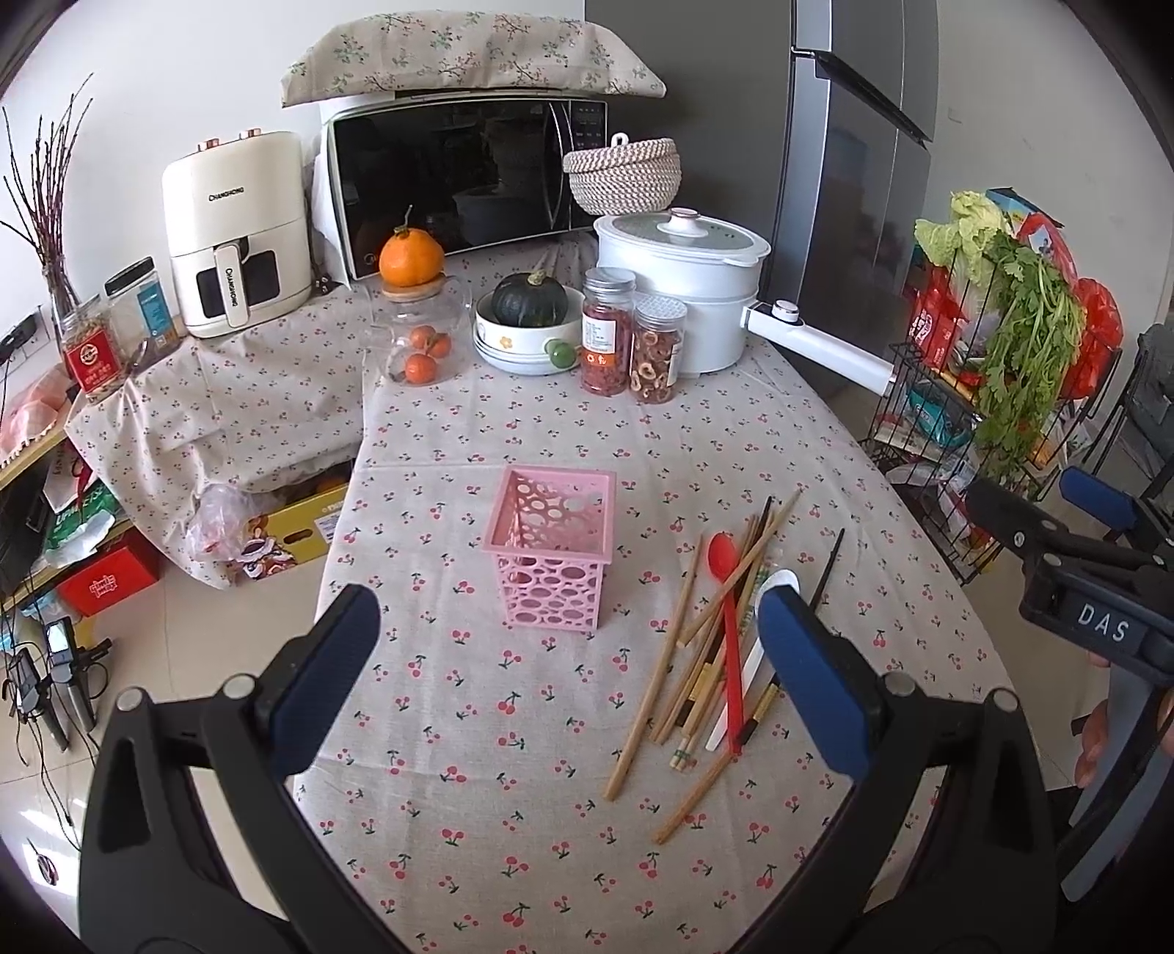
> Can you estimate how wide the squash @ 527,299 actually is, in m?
0.098 m
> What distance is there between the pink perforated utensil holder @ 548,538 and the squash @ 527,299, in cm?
32.1 cm
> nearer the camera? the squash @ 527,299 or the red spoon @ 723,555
the red spoon
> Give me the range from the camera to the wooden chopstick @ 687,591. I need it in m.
0.341 m
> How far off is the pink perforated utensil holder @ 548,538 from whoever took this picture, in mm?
351 mm
